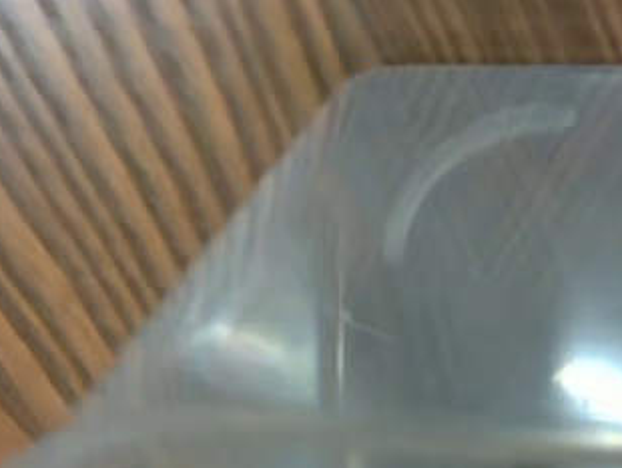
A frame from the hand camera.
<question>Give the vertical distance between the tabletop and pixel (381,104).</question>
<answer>0.000 m</answer>
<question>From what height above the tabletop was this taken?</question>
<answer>0.103 m</answer>
